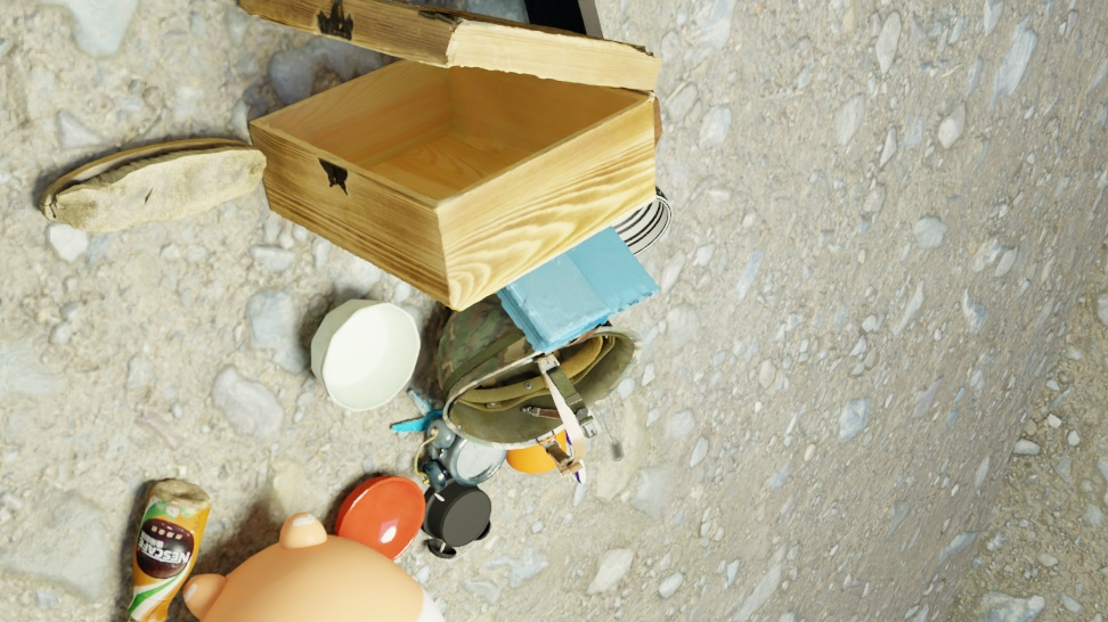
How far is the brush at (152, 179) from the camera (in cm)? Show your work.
Opposite edges: (39, 206), (265, 160)
Real size across the view ~ 19.1 cm
Size in pixels = sqrt((265 - 39)**2 + (206 - 160)**2) = 231 px
Focal length ~ 1050 px
Distance = focal length * real size / size in pixels = 1050 * 19.1 / 231 = 86.8 cm
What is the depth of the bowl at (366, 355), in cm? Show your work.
Opposite edges: (365, 299), (365, 411)
Real size across the view ~ 11.3 cm
Size in pixels = 411 - 299 = 112 px
Distance = focal length * real size / size in pixels = 1050 * 11.3 / 112 = 105.9 cm
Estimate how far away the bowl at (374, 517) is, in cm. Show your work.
Opposite edges: (346, 496), (420, 530)
Real size across the view ~ 9.3 cm
Size in pixels = sqrt((420 - 346)**2 + (530 - 496)**2) = 81 px
Distance = focal length * real size / size in pixels = 1050 * 9.3 / 81 = 120.6 cm
